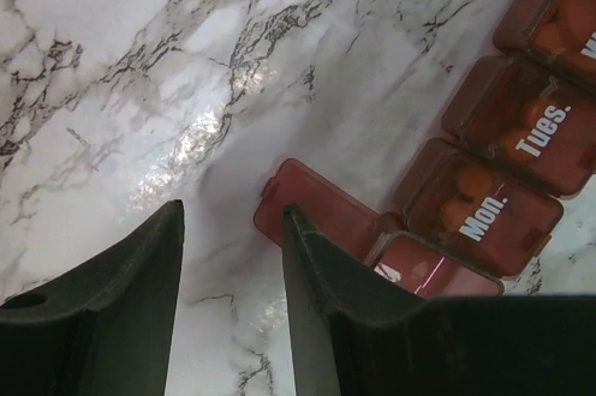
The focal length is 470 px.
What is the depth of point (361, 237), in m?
0.155
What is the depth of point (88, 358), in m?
0.062
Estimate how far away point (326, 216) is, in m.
0.157
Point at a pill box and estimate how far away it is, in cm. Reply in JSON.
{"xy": [460, 204], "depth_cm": 13.3}
